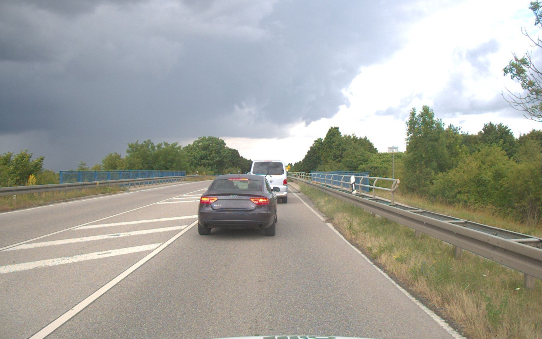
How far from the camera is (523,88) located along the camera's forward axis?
12.8 meters

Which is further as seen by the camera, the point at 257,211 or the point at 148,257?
the point at 257,211

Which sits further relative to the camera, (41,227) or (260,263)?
(41,227)

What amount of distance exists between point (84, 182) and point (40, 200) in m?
5.10

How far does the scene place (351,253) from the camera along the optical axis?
8.49m

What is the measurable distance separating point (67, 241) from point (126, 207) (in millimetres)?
8807

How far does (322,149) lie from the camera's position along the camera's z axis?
66.9 m

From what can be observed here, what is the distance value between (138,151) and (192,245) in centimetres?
4982

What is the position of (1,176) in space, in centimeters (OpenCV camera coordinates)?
(-1281, 44, 2129)

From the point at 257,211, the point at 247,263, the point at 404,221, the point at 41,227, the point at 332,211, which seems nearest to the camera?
the point at 247,263

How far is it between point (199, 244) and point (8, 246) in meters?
3.69

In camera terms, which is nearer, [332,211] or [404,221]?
[404,221]

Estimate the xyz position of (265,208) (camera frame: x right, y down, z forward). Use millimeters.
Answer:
(-217, 876, 9940)

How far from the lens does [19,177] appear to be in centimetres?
2497

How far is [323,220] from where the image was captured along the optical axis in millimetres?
14328

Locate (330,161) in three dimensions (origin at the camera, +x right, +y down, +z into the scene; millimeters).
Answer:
(7606, -677, 62719)

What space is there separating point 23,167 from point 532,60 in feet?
79.7

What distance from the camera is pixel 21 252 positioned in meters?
8.28

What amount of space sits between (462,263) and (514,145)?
7934 cm

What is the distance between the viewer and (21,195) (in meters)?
18.2

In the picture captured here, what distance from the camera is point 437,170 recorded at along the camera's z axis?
24.0 metres

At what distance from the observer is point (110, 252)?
8467 millimetres

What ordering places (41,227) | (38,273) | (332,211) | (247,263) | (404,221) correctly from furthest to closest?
(332,211) → (41,227) → (404,221) → (247,263) → (38,273)
